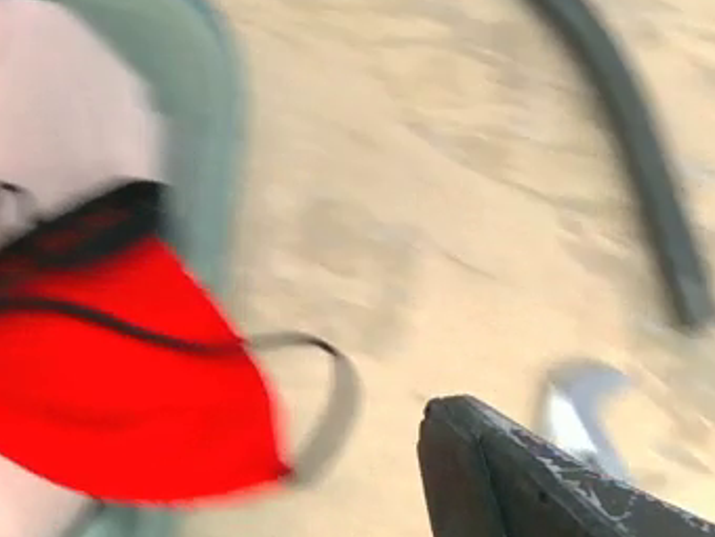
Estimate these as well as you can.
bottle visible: no
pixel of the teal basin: column 202, row 106
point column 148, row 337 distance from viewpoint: 13 inches
